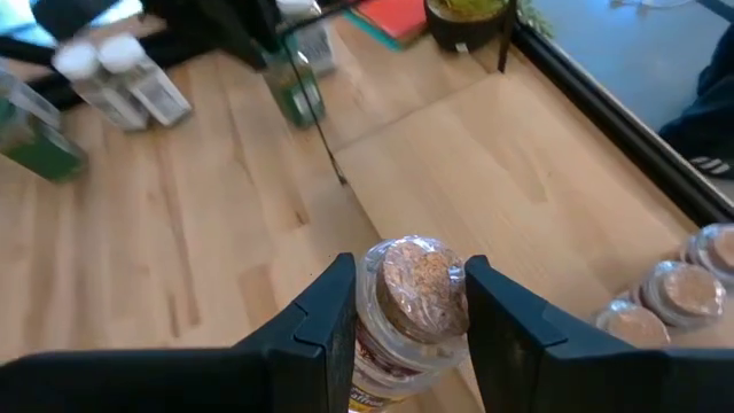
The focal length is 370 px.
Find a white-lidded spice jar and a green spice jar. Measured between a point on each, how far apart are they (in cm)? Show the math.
White-lidded spice jar: at (126, 61), depth ≈ 39.6 cm
Green spice jar: at (34, 145), depth ≈ 40.9 cm
Offset across the image ≈ 14.2 cm
Depth offset = 40.9 - 39.6 = 1.3 cm
Total distance = √(offset across the image² + depth offset²) = √(14.2² + 1.3²) = 14.3 cm
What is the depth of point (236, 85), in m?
0.503
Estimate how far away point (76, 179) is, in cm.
46.1
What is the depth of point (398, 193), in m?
0.337
